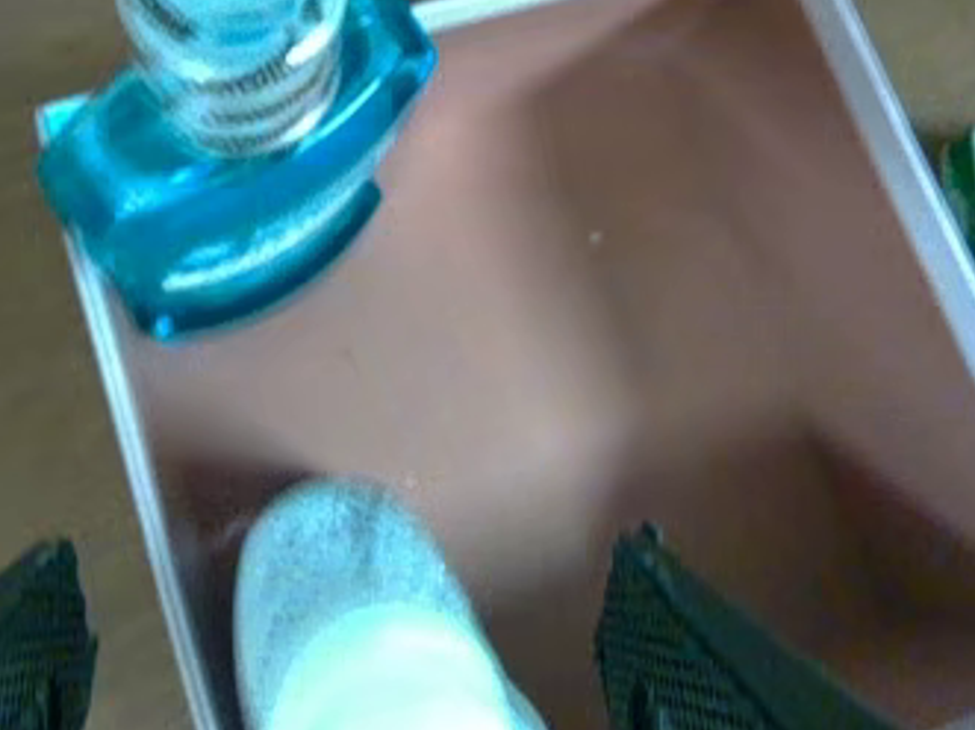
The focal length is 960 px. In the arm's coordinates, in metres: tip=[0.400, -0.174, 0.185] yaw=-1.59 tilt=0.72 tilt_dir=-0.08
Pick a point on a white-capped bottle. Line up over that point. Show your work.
White-capped bottle: at (357, 654)
Where the gripper would land: (310, 536)
Error right in the image ≈ 0.006 m
Error up in the image ≈ -0.016 m
Image right, in the arm's axes = (cos(yaw), sin(yaw)) = (cos(-1.59), sin(-1.59)) = (-0.019, -1.000)
Image up, in the arm's axes = (-sin(yaw), cos(yaw)) = (1.000, -0.019)
Move = error right * image right + error up * image up = 0.006 * (-0.019, -1.000) + (-0.016) * (1.000, -0.019) = (-0.016, -0.006) m
Goal = tip + move = (0.400, -0.174) + (-0.016, -0.006) = (0.384, -0.180) m
Distance to move = sqrt((-0.016)^2 + (-0.006)^2) = 0.017 m
Lined up to begin with (within 0.02 m)? 0.017 < 0.02, so yes
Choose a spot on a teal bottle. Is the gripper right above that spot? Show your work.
Teal bottle: at (243, 107)
Where the gripper would land: (310, 536)
Error right in the image ≈ -0.014 m
Error up in the image ≈ 0.064 m
Image right, in the arm's axes = (cos(yaw), sin(yaw)) = (cos(-1.59), sin(-1.59)) = (-0.019, -1.000)
Image up, in the arm's axes = (-sin(yaw), cos(yaw)) = (1.000, -0.019)
Move = error right * image right + error up * image up = -0.014 * (-0.019, -1.000) + 0.064 * (1.000, -0.019) = (0.064, 0.013) m
Goal = tip + move = (0.400, -0.174) + (0.064, 0.013) = (0.464, -0.161) m
Distance to move = sqrt(0.064^2 + 0.013^2) = 0.065 m
Lined up (within 0.02 m)? 0.065 >= 0.02, so no
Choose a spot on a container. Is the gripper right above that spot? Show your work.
Container: at (941, 351)
Where the gripper would land: (310, 536)
Error right in the image ≈ 0.153 m
Error up in the image ≈ 0.047 m
Image right, in the arm's axes = (cos(yaw), sin(yaw)) = (cos(-1.59), sin(-1.59)) = (-0.019, -1.000)
Image up, in the arm's axes = (-sin(yaw), cos(yaw)) = (1.000, -0.019)
Move = error right * image right + error up * image up = 0.153 * (-0.019, -1.000) + 0.047 * (1.000, -0.019) = (0.044, -0.154) m
Goal = tip + move = (0.400, -0.174) + (0.044, -0.154) = (0.444, -0.328) m
Distance to move = sqrt(0.044^2 + (-0.154)^2) = 0.160 m
Lined up (within 0.02 m)? 0.160 >= 0.02, so no
